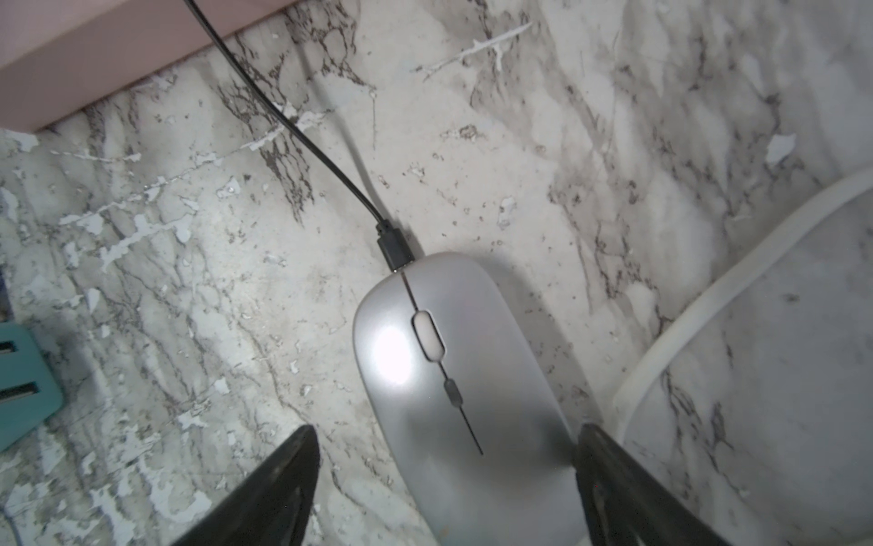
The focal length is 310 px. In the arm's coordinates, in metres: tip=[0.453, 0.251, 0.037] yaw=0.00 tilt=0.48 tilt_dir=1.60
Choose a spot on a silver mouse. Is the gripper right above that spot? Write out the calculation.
Silver mouse: pixel (464, 377)
Where the gripper would land: (440, 445)
Offset right in the picture ≈ 0.007 m
Offset up in the picture ≈ 0.021 m
Picture right, in the arm's axes = (cos(yaw), sin(yaw)) = (cos(0.00), sin(0.00)) = (1.000, 0.000)
Picture up, in the arm's axes = (-sin(yaw), cos(yaw)) = (0.000, 1.000)
Move = offset right × picture right + offset up × picture up = 0.007 × (1.000, 0.000) + 0.021 × (0.000, 1.000) = (0.007, 0.021) m
Target = tip + move = (0.453, 0.251) + (0.007, 0.021) = (0.460, 0.272) m
Length of the move = √(0.007² + 0.021²) = 0.022 m
Lined up (within 0.02 m)? 0.022 ≥ 0.02, so no
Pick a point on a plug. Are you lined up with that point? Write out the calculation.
Plug: pixel (397, 249)
Where the gripper would land: (440, 445)
Offset right in the picture ≈ -0.018 m
Offset up in the picture ≈ 0.059 m
Picture right, in the arm's axes = (cos(yaw), sin(yaw)) = (cos(0.00), sin(0.00)) = (1.000, 0.000)
Picture up, in the arm's axes = (-sin(yaw), cos(yaw)) = (0.000, 1.000)
Move = offset right × picture right + offset up × picture up = -0.018 × (1.000, 0.000) + 0.059 × (0.000, 1.000) = (-0.018, 0.059) m
Target = tip + move = (0.453, 0.251) + (-0.018, 0.059) = (0.435, 0.310) m
Length of the move = √((-0.018)² + 0.059²) = 0.062 m
Lined up (within 0.02 m)? 0.062 ≥ 0.02, so no
